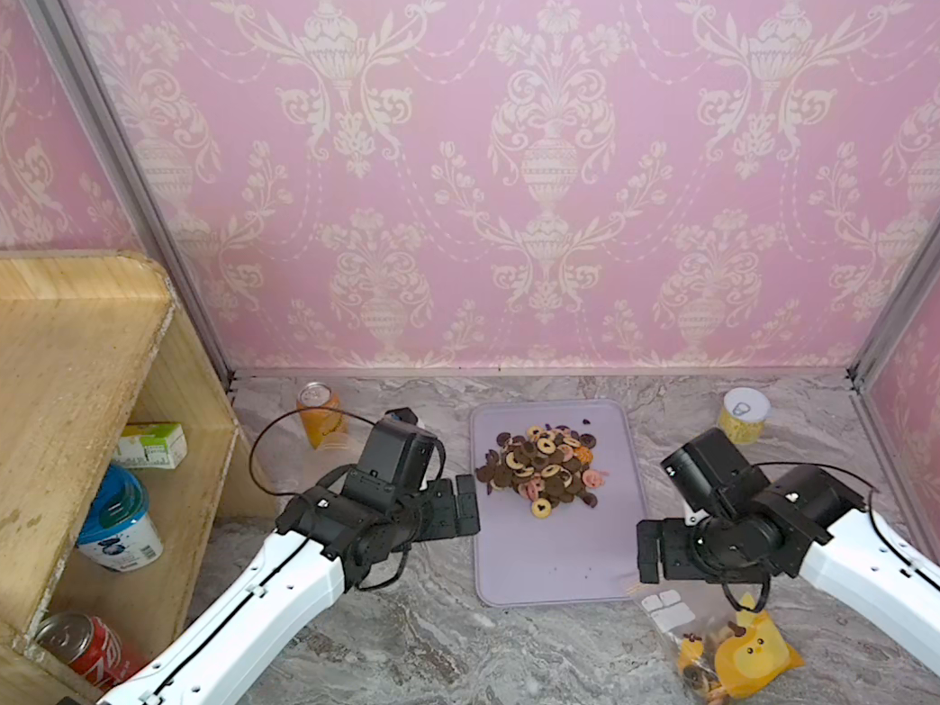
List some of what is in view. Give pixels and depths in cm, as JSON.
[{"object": "blue lid white tub", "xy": [117, 535], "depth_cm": 68.4}, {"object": "wooden shelf unit", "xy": [69, 447], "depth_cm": 58.3}, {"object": "green white carton box", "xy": [158, 446], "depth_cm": 79.4}]
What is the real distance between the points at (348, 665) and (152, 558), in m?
0.292
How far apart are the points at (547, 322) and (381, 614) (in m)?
0.566
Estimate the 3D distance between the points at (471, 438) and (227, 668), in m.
0.695
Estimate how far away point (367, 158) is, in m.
0.949
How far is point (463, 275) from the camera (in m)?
1.099
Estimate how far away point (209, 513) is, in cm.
79.8
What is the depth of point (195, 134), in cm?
92.0
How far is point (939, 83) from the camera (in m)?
0.863
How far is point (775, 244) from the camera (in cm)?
105.5
